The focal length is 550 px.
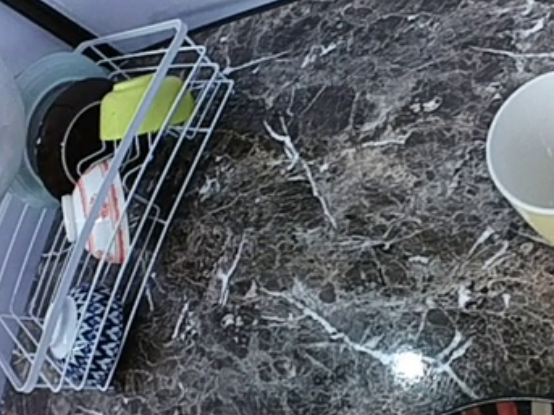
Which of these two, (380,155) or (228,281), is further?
(228,281)

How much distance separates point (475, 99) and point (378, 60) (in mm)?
118

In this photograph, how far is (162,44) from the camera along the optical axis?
83.9 centimetres

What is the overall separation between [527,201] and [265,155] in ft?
1.065

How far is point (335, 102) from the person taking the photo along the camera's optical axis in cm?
50.8

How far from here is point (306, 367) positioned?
1.359 ft

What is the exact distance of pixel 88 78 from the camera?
2.034 feet

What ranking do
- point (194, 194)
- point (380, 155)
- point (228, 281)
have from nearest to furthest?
1. point (380, 155)
2. point (228, 281)
3. point (194, 194)

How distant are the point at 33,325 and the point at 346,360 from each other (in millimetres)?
584

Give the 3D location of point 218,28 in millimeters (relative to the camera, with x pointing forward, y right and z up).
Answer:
(729, -83, 243)

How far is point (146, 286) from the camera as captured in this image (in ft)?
1.968

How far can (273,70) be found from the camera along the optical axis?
0.597 metres

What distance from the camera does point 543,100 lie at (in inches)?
10.16

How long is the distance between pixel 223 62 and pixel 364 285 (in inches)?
15.10

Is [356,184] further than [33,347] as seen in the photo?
No

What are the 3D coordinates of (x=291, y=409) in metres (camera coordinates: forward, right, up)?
(0.408, 0.009, -0.155)

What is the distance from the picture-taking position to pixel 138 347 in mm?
570

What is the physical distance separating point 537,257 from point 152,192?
409 millimetres

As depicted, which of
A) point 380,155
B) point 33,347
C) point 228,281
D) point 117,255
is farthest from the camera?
point 33,347

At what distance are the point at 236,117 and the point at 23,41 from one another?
506 millimetres

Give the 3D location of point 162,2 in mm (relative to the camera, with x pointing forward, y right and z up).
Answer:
(771, -175, 300)

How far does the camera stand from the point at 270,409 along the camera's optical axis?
0.421 meters

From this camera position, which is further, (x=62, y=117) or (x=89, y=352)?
(x=62, y=117)
